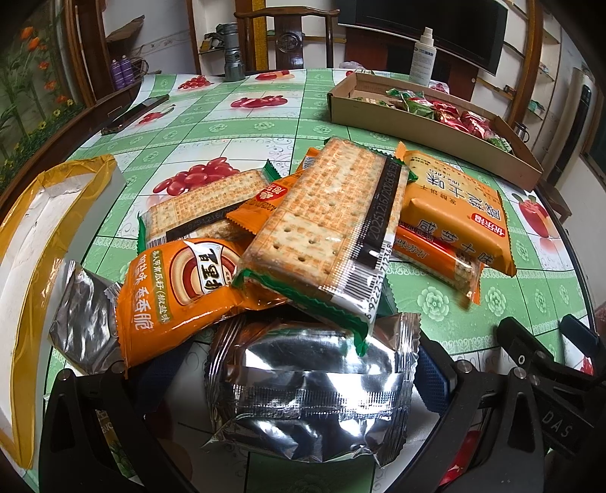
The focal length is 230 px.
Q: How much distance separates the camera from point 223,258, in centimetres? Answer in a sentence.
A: From where the picture was taken, point 223,258 is about 10.0 centimetres away.
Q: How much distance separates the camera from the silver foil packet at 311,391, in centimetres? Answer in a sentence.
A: From where the picture was taken, the silver foil packet at 311,391 is about 6.9 centimetres away.
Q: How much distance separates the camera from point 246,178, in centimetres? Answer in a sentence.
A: From where the picture was taken, point 246,178 is about 15.6 centimetres away.
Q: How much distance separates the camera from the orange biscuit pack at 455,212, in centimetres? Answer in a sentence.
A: From where the picture was taken, the orange biscuit pack at 455,212 is about 10.7 centimetres away.
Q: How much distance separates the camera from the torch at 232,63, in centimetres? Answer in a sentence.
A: From where the picture was taken, the torch at 232,63 is about 39.1 centimetres away.
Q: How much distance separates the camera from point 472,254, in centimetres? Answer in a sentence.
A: From where the picture was taken, point 472,254 is about 10.7 centimetres away.
